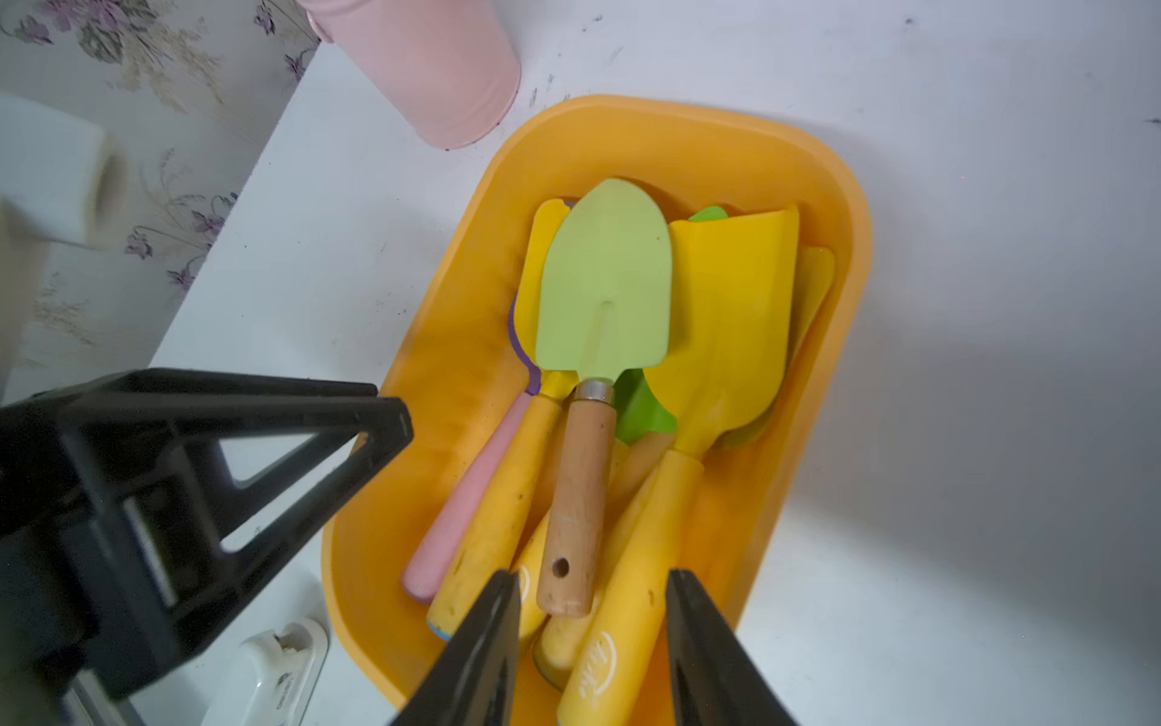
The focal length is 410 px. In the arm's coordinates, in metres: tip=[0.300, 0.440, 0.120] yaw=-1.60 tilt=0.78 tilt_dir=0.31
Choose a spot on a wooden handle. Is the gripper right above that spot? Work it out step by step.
Wooden handle: pixel (578, 500)
Going straight down, the gripper lands at: (638, 548)
Offset right in the picture ≈ -0.022 m
Offset up in the picture ≈ 0.016 m
Picture right, in the arm's axes = (cos(yaw), sin(yaw)) = (cos(-1.60), sin(-1.60)) = (-0.029, -1.000)
Picture up, in the arm's axes = (-sin(yaw), cos(yaw)) = (1.000, -0.029)
Move = offset right * picture right + offset up * picture up = -0.022 * (-0.029, -1.000) + 0.016 * (1.000, -0.029) = (0.017, 0.022) m
Target = tip + move = (0.300, 0.440) + (0.017, 0.022) = (0.317, 0.462) m
Distance to move = sqrt(0.017^2 + 0.022^2) = 0.028 m
Lined up (within 0.02 m)? 0.028 >= 0.02, so no
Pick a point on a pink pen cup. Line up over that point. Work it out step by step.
Pink pen cup: pixel (429, 49)
Going straight down, the gripper lands at: (638, 548)
Offset right in the picture ≈ -0.115 m
Offset up in the picture ≈ 0.254 m
Picture right, in the arm's axes = (cos(yaw), sin(yaw)) = (cos(-1.60), sin(-1.60)) = (-0.029, -1.000)
Picture up, in the arm's axes = (-sin(yaw), cos(yaw)) = (1.000, -0.029)
Move = offset right * picture right + offset up * picture up = -0.115 * (-0.029, -1.000) + 0.254 * (1.000, -0.029) = (0.257, 0.108) m
Target = tip + move = (0.300, 0.440) + (0.257, 0.108) = (0.557, 0.548) m
Distance to move = sqrt(0.257^2 + 0.108^2) = 0.279 m
Lined up to begin with (within 0.02 m)? 0.279 >= 0.02, so no
